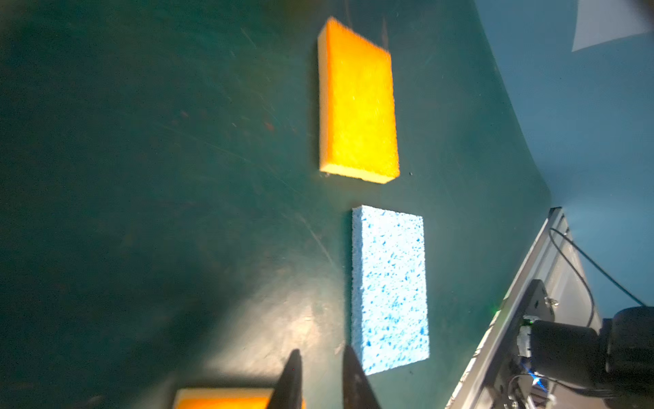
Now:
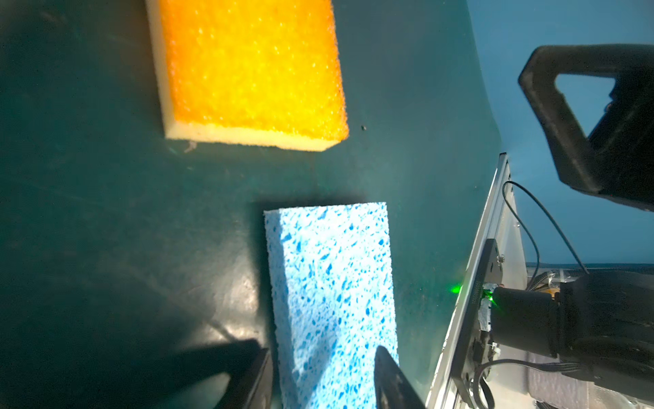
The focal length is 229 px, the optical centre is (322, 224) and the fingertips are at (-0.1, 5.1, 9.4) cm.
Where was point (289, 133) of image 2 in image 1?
[369, 171]
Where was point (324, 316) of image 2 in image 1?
[379, 267]
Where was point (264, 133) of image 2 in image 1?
[358, 170]
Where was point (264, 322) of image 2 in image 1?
[347, 264]
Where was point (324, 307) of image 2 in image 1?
[379, 262]
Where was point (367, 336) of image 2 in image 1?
[405, 292]
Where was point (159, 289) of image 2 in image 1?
[310, 230]
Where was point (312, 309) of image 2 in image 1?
[373, 259]
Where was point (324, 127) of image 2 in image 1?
[386, 170]
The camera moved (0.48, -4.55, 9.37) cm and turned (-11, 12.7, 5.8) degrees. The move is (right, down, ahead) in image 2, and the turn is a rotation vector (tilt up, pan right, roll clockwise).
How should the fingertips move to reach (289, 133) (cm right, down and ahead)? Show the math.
Same point in image 1: (369, 171)
Lens distortion: small, but non-square pixels can throw off triangulation
Estimated depth: about 8.8 cm
Right of the camera: about -1.3 cm
Down from the camera: about -3.3 cm
Offset = (right, down, depth) - fingertips = (-1.3, -3.3, 8.8) - (-0.1, 5.1, 9.4) = (-1.2, -8.4, -0.6) cm
Between the fingers? no
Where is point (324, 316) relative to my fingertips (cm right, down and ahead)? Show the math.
Same point in image 1: (379, 267)
Lens distortion: small
Without the rotation = (379, 267) rotated by (11, -12.7, -5.8) degrees = (328, 219)
Parallax in y = 219 - 316 = -97 px
Pixels from centre = 219 - 224 = -5 px
Depth = (focal length * move down - pixels from centre * move ahead) / parallax = (229 * (-4.55) - (-5) * 9.37) / (-97) = (-1041.95 - (-46.85)) / (-97) = -995.1 / (-97) = 10.3 cm
Right of the camera: about 0.1 cm
Down from the camera: about 3.8 cm
Offset = (right, down, depth) - fingertips = (0.1, 3.8, 10.3) - (-0.1, 5.1, 9.4) = (0.2, -1.3, 0.9) cm
Between the fingers? maybe
